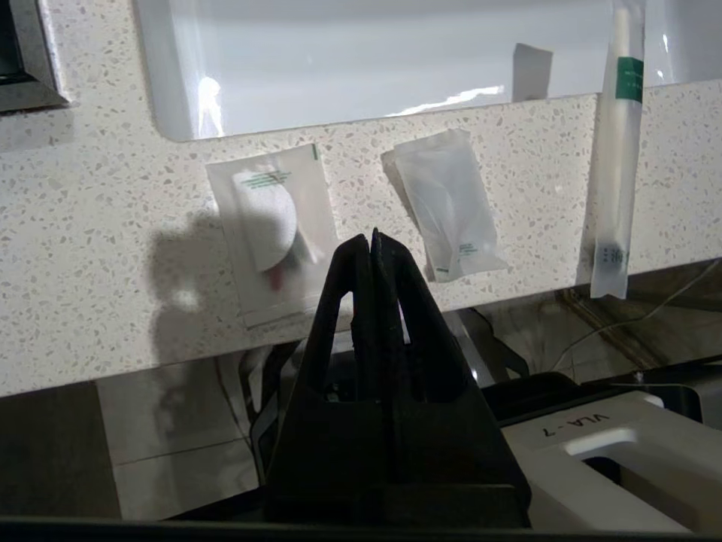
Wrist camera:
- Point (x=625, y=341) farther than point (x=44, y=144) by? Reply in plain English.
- 42.5 inches.
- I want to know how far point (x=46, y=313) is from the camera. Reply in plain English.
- Close to 10.5 inches.
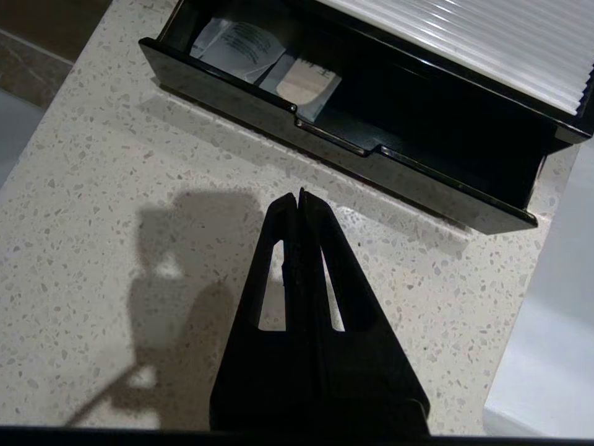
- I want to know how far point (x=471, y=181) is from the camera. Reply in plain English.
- Close to 9.4 inches.
